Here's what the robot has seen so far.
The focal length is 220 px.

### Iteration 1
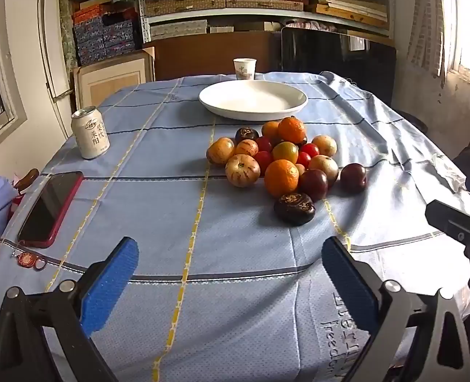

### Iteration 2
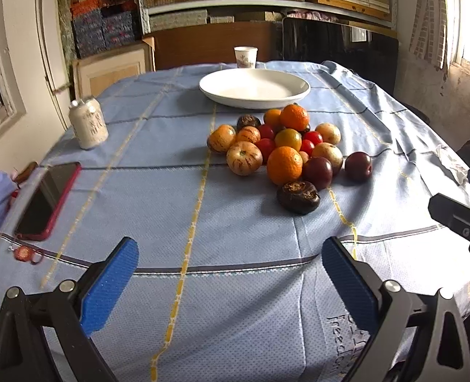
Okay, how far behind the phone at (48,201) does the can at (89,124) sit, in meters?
0.079 meters.
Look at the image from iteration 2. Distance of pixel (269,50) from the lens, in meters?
Its depth is about 1.288 meters.
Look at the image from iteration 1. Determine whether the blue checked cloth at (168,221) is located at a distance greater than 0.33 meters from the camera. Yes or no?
no
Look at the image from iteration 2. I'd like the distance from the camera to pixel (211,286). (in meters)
Estimated at 0.171 meters.
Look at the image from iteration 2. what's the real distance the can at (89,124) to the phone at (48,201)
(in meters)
0.159 meters or so.
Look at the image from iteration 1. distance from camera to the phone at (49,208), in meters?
The phone at (49,208) sits about 0.257 meters away.
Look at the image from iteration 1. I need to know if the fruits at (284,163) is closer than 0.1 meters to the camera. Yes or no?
no
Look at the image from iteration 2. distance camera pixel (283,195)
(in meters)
0.236 meters.
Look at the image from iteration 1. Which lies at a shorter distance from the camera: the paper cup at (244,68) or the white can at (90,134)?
The white can, it seems.
